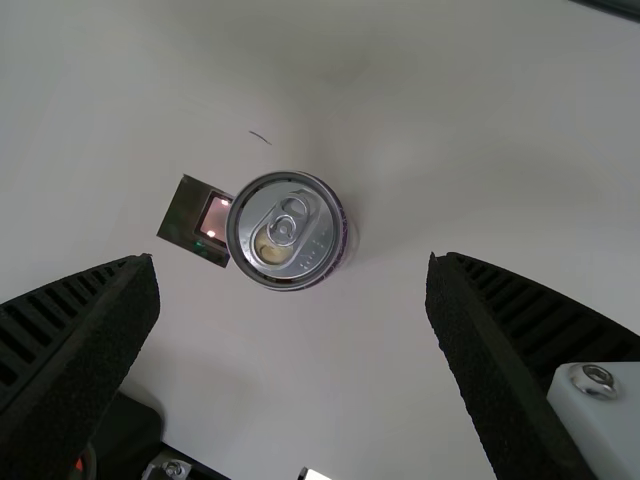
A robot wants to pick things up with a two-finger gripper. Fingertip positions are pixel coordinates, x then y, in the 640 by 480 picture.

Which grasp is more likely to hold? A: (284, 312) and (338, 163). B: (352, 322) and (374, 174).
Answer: A

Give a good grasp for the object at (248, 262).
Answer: [[278, 303], [312, 161]]

